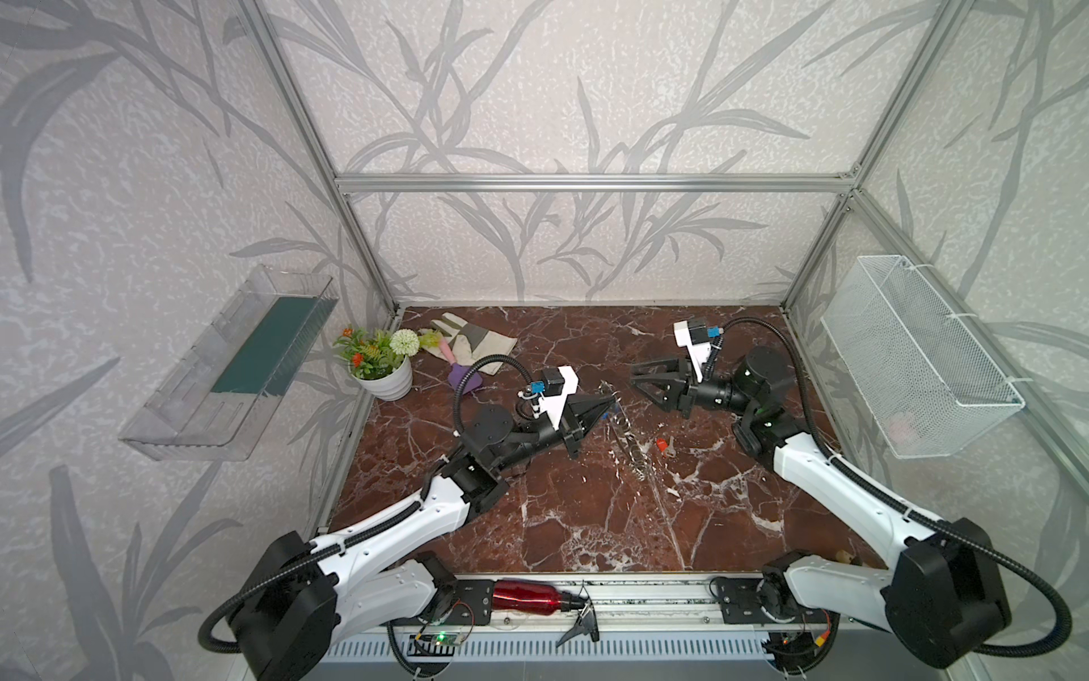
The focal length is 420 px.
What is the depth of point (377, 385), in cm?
96.5
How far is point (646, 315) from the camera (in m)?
1.22
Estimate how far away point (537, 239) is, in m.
1.12
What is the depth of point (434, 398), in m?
1.05
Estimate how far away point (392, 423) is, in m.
0.99
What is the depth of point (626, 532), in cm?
83.4
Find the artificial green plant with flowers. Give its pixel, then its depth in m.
(374, 354), 0.884 m
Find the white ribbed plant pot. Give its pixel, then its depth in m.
(392, 387), 0.976 m
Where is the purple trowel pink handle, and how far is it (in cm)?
(457, 372), 108.5 cm
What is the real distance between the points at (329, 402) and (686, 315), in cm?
96.1
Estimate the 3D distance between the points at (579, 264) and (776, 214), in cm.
52.5
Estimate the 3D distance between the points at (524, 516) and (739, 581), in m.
0.42
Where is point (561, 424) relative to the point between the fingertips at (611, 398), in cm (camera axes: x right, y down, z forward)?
-7.9, 3.0, -5.6
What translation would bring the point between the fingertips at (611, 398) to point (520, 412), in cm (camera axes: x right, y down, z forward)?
-14.0, 1.6, -4.4
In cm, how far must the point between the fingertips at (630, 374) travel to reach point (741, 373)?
17.0
